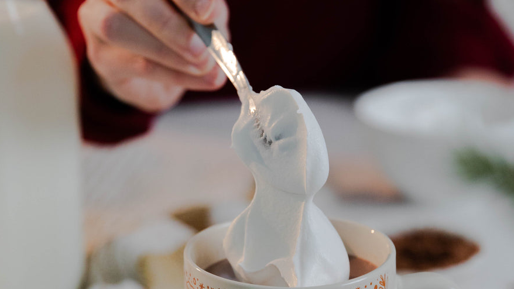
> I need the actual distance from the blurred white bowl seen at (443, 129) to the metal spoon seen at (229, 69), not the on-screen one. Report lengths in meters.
0.324 m
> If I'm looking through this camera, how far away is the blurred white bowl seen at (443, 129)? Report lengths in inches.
32.3 in
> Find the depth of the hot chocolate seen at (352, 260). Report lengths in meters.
0.514 m
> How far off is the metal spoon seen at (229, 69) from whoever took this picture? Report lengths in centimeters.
52.4 cm
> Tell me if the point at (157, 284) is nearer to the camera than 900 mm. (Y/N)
Y
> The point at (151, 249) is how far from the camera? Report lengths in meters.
0.690 m
